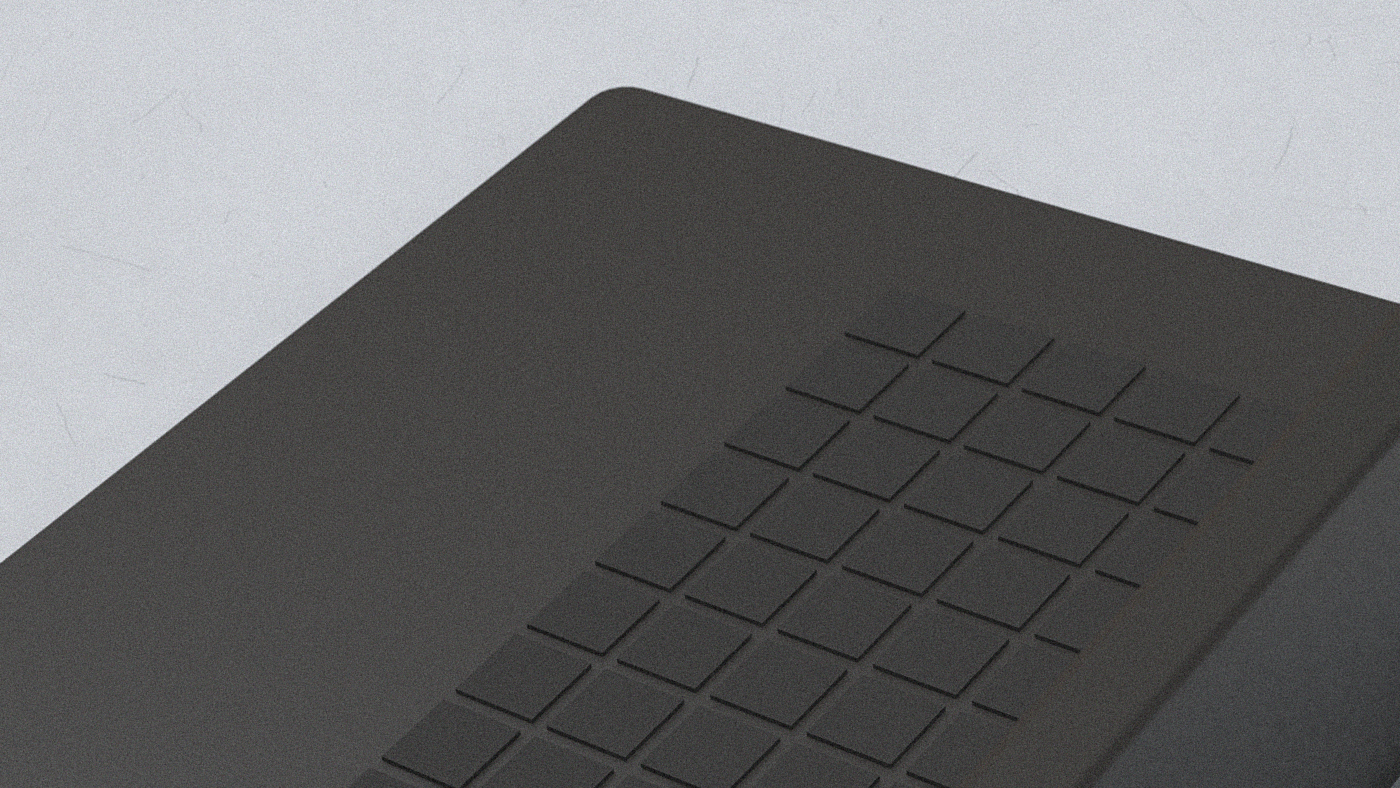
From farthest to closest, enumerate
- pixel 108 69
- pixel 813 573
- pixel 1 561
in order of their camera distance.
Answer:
pixel 108 69 > pixel 1 561 > pixel 813 573

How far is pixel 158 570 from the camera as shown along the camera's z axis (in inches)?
25.55

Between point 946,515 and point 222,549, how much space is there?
0.126 metres

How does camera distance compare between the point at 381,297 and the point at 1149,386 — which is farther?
the point at 381,297

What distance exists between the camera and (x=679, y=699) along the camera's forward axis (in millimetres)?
604

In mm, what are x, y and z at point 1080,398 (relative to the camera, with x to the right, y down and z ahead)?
(67, 1, 659)

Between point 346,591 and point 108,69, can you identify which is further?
point 108,69

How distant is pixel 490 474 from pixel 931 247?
101 mm

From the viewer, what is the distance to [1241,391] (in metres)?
0.657

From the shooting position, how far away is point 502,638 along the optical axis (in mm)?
623

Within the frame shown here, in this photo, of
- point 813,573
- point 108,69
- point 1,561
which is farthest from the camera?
point 108,69

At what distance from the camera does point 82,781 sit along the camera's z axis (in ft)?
1.986

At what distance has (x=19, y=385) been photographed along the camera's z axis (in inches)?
28.42

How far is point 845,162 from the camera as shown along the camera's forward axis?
73.2 cm

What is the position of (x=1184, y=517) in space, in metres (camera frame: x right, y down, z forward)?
(0.081, 0.021, 0.628)

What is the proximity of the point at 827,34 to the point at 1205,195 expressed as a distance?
0.343ft

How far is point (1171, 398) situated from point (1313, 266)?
0.216 feet

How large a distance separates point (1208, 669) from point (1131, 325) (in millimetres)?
367

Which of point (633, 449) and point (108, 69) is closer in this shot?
point (633, 449)

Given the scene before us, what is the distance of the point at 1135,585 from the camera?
0.616 metres

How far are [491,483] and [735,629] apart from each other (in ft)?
0.210

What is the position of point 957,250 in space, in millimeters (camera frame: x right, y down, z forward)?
(48, -27, 703)

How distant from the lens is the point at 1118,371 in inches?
26.14
